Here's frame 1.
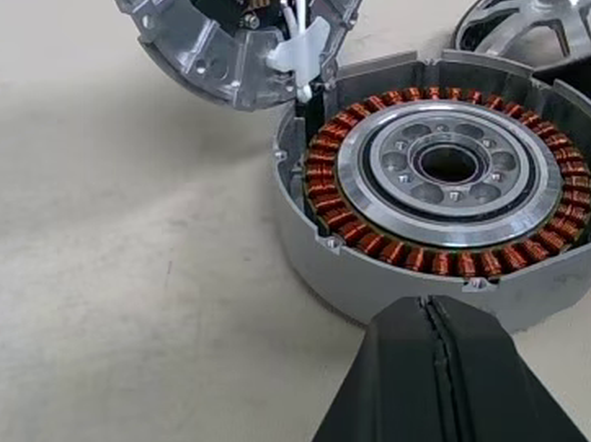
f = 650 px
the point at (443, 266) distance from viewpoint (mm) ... 145
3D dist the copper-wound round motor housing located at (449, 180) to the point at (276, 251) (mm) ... 52
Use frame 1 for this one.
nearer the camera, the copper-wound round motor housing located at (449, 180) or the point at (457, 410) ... point at (457, 410)
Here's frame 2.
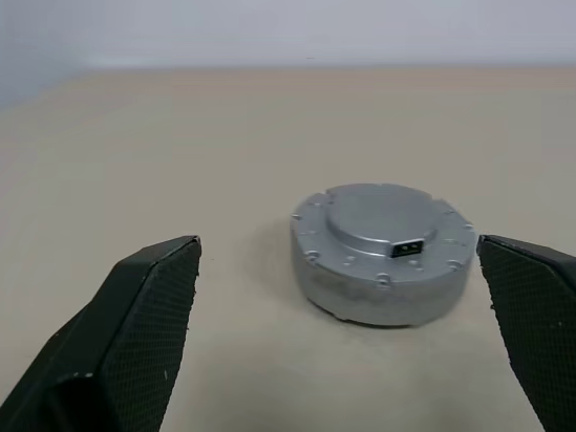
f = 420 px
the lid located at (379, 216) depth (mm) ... 195
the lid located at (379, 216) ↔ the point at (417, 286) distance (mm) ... 40
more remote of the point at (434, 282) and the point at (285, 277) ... point at (285, 277)
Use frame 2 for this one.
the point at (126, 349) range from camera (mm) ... 63
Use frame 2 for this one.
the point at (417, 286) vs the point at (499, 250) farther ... point at (417, 286)
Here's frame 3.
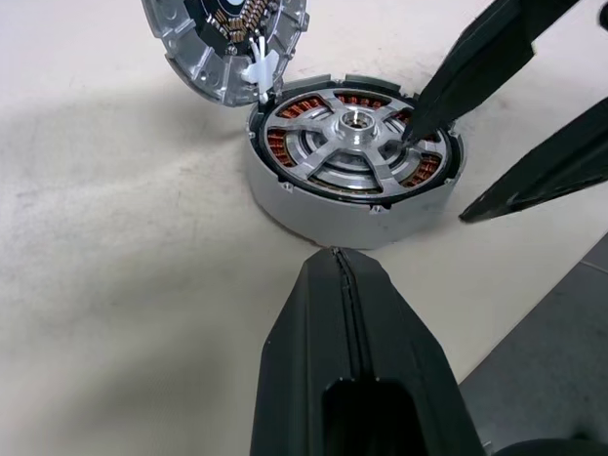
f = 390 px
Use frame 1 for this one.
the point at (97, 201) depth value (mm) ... 198
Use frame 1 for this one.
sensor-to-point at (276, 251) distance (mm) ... 181
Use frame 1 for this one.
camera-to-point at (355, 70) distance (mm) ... 193
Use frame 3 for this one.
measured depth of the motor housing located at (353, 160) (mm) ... 164
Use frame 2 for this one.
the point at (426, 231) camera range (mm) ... 182
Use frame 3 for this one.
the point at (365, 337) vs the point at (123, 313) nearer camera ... point at (365, 337)
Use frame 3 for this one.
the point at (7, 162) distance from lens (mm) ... 185
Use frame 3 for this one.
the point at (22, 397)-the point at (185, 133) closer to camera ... point at (22, 397)
